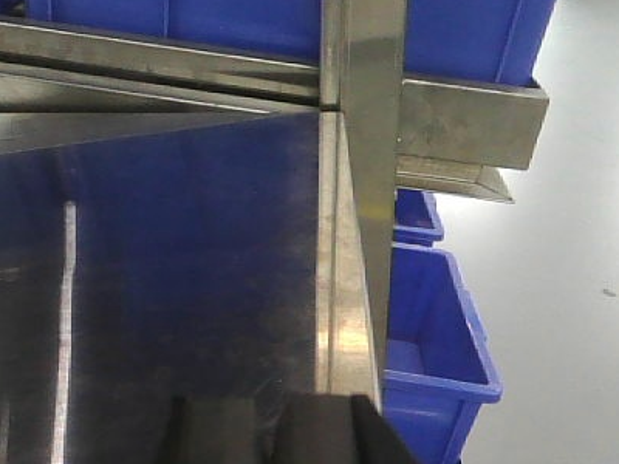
In three-dimensional space, how far apart are pixel <330, 324> and pixel <412, 271>? In mm, please. Return JSON.
=> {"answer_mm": 979}
Pixel <330, 324> vs pixel <579, 419>, which is nearer the lens? Return JSON.
=> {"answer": "pixel <330, 324>"}
Tell me the distance between the camera and pixel <412, 271>. In mm, please. Return JSON.
=> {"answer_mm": 1321}
